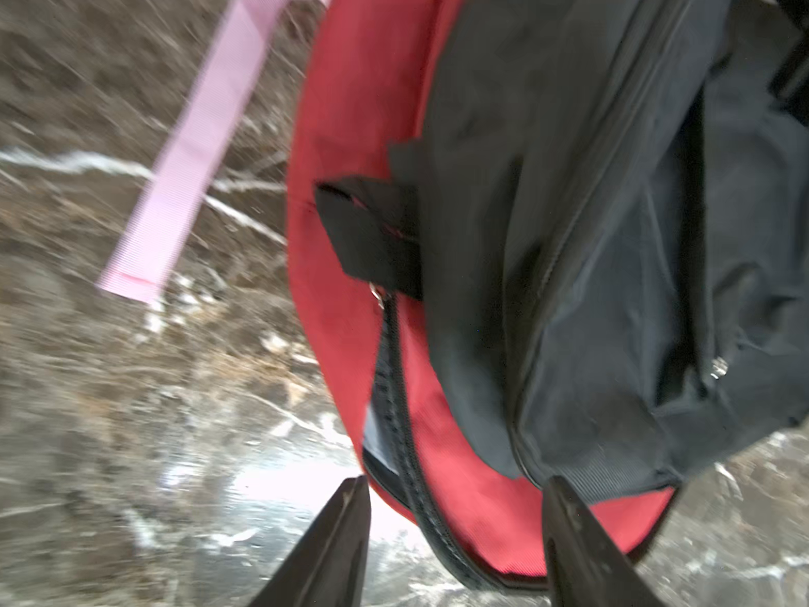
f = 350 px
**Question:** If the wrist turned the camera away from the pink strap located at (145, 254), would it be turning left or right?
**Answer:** right

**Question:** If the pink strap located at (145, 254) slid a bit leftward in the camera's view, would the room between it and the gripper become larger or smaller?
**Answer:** larger

